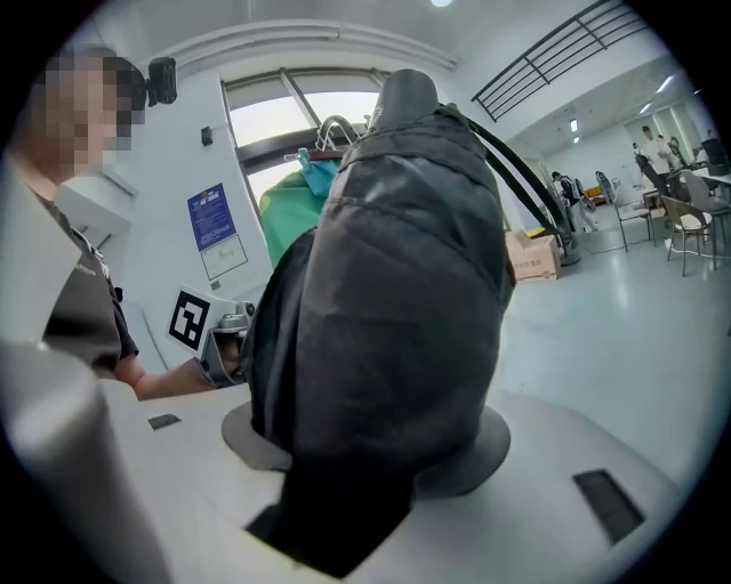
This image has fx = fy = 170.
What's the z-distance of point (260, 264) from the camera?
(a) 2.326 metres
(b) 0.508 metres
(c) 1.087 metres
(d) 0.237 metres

(c) 1.087 metres

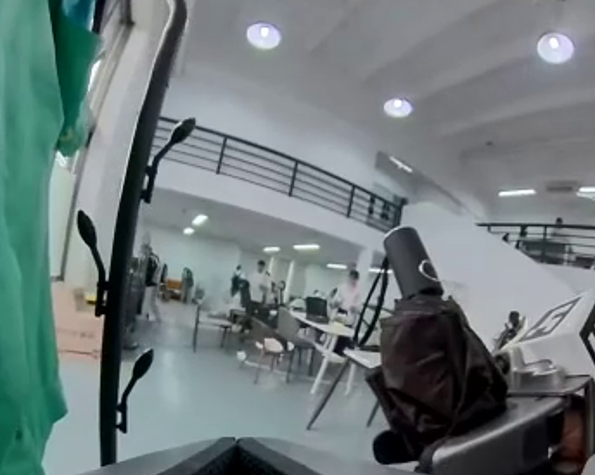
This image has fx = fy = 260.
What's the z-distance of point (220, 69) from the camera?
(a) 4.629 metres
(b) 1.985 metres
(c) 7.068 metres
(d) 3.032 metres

(a) 4.629 metres

